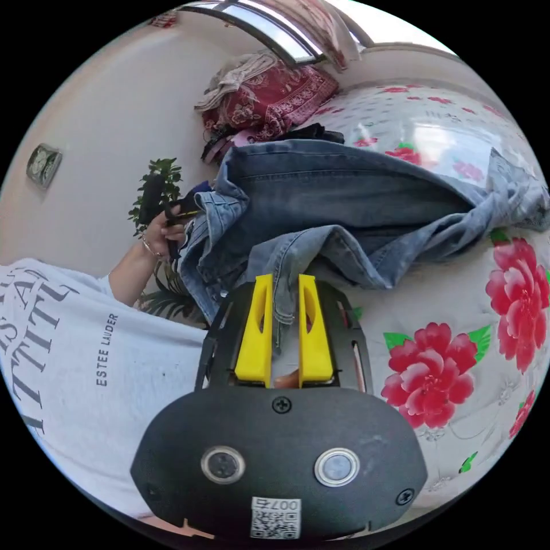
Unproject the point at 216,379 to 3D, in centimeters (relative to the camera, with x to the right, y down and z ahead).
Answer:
(-2.5, 4.1, 5.7)

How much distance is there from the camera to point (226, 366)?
2.43 inches

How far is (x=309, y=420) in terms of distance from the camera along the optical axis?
40mm

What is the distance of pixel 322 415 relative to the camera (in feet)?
0.133

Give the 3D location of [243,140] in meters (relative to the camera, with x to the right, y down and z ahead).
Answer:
(-0.223, -0.945, 0.829)

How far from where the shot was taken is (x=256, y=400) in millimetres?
45

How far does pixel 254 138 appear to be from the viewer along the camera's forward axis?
2.767 ft

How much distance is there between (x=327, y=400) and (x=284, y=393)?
15mm

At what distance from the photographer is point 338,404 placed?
0.043m

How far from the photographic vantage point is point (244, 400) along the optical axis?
0.148 feet

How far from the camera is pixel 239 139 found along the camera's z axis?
81.9 centimetres

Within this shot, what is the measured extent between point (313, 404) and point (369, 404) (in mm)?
21

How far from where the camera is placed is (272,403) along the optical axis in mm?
45

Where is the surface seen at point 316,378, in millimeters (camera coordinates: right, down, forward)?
(17, 40, 58)
